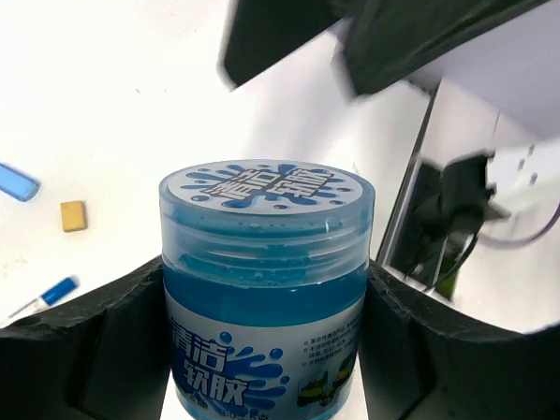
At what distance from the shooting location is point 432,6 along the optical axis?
0.088m

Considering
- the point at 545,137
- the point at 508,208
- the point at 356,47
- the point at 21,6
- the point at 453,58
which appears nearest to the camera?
the point at 356,47

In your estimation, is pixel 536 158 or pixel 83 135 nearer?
pixel 536 158

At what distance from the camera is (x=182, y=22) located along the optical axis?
55.8cm

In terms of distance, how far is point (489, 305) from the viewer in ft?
1.831

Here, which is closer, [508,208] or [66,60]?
[508,208]

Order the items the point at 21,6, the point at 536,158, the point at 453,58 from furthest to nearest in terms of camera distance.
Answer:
the point at 453,58 > the point at 21,6 > the point at 536,158

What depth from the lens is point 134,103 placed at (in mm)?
491

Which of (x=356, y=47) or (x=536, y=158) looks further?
(x=536, y=158)

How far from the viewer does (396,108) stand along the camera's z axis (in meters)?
0.634

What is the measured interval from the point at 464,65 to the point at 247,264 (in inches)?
27.52

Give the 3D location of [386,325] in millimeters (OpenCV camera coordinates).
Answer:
(27, 29, 91)

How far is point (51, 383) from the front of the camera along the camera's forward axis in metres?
0.061

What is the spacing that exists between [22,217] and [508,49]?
729 millimetres

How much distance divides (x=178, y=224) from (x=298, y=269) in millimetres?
32

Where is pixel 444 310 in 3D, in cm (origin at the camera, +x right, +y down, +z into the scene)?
(3.9, 2.4, 8.5)

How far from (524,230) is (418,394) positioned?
2.249ft

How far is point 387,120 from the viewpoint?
618 millimetres

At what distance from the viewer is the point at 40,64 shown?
0.470m

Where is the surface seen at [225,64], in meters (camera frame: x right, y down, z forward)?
(-0.024, -0.064, 0.162)

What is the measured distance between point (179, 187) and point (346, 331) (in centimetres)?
6.2

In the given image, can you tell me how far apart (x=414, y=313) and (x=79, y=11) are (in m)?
0.608

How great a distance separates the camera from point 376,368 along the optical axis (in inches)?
3.91
